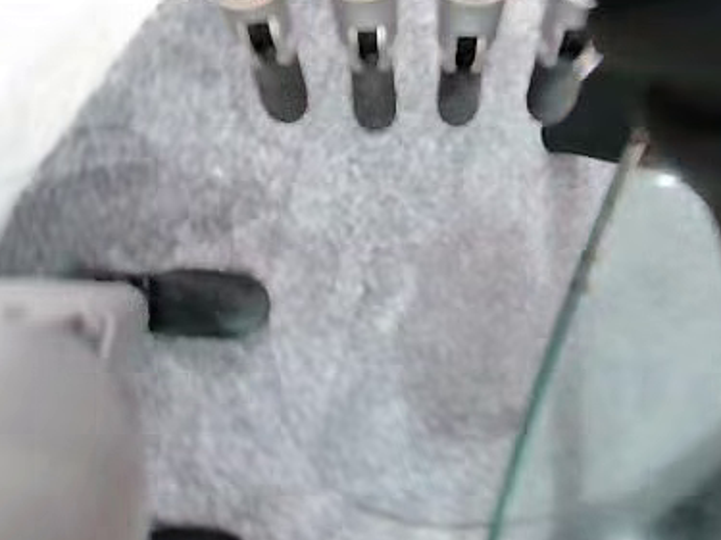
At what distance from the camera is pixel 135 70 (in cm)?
63.1

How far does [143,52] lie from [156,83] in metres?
0.03

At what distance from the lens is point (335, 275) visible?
672 millimetres

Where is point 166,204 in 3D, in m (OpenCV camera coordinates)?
(-0.197, -0.068, 0.641)

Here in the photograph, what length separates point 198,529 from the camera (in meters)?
0.65

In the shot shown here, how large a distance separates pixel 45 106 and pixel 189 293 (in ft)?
0.77

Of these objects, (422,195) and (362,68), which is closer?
(362,68)

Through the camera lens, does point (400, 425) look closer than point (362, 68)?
No

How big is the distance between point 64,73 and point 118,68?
5.0 centimetres

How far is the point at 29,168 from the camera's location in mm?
621

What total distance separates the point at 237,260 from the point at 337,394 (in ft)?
0.60

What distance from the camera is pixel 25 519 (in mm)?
231

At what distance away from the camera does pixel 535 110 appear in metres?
0.15

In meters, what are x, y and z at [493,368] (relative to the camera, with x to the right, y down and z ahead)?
(0.161, 0.118, 0.718)

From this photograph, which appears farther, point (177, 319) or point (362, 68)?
point (177, 319)

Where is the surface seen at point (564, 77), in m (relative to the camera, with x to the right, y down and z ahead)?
(0.047, -0.044, 0.132)

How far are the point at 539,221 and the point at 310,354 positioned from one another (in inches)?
12.53

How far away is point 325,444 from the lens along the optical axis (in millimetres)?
675

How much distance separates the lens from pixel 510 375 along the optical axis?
2.377 ft

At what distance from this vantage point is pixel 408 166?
2.246 feet

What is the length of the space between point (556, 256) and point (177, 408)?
46.7 cm
